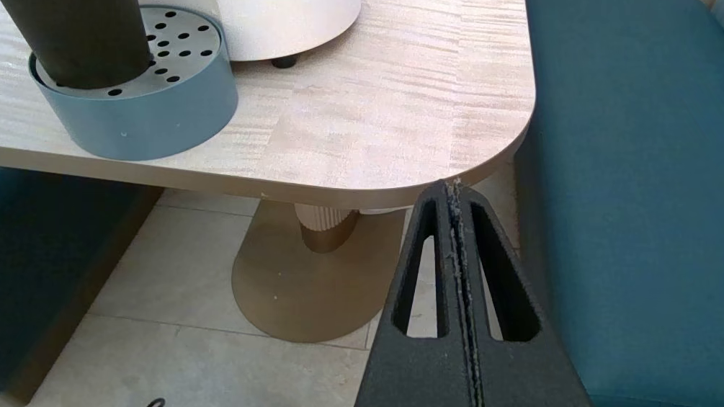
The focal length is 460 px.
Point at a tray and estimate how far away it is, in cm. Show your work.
Pixel: (153, 112)
Edge pixels: (63, 125), (227, 48)
Span in pixels = sqrt((227 - 63)**2 + (125 - 48)**2) = 181 px
Real span ~ 11.2 cm
Distance = focal length * real span / span in pixels = 460 * 11.2 / 181 = 28.5 cm
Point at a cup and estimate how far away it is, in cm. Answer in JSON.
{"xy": [66, 21], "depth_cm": 24.5}
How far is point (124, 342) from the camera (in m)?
0.91
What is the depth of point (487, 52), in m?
0.39
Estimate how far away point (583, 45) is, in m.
0.93
